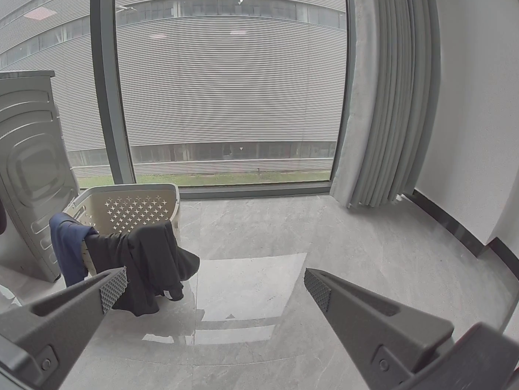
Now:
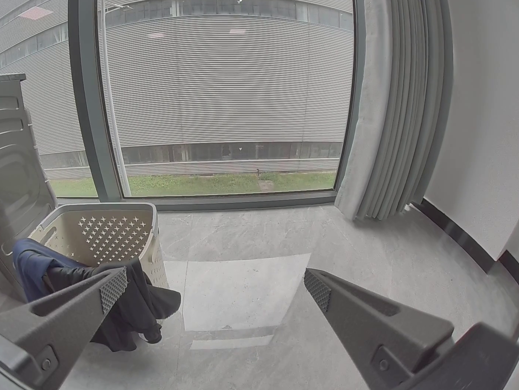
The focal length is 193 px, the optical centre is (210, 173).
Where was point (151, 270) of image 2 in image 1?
[176, 236]
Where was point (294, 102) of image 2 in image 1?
[293, 101]
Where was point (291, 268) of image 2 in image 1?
[291, 245]
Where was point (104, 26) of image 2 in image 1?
[122, 30]
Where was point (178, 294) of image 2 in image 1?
[197, 258]
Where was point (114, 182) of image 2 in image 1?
[129, 173]
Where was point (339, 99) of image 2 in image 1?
[336, 98]
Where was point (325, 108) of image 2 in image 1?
[324, 107]
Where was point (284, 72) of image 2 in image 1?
[283, 74]
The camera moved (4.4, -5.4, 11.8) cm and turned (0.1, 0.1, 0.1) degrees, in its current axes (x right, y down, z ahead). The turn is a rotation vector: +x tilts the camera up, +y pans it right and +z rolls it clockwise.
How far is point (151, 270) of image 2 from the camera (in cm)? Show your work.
In image 1: (176, 236)
Lens distortion: too large to triangulate
Depth by eye ≈ 44.3 cm
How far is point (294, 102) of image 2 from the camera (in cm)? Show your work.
In image 1: (293, 101)
Lens distortion: too large to triangulate
Depth by eye ≈ 96.9 cm
